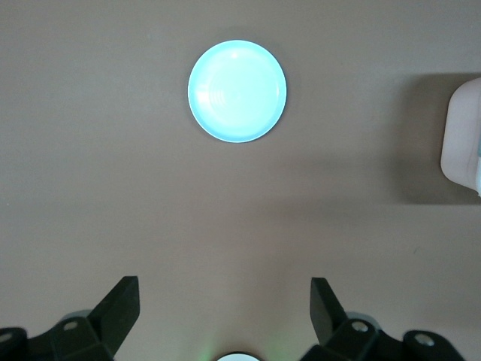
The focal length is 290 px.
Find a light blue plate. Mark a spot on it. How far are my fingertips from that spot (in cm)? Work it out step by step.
Where the fingertips would meet: at (224, 293), depth ≈ 16.4 cm
Light blue plate: at (237, 88), depth ≈ 55.6 cm
Ahead = object depth − fingertip depth = 55.6 − 16.4 = 39.2 cm
Right of the fingertips ≈ 0.1 cm
Down from the fingertips ≈ -24.4 cm
Distance = √(ahead² + right² + down²) = √(39.2² + 0.1² + (-24.4)²) = 46.2 cm
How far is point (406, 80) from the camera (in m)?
0.553
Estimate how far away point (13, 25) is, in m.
0.546
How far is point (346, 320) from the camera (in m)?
0.115
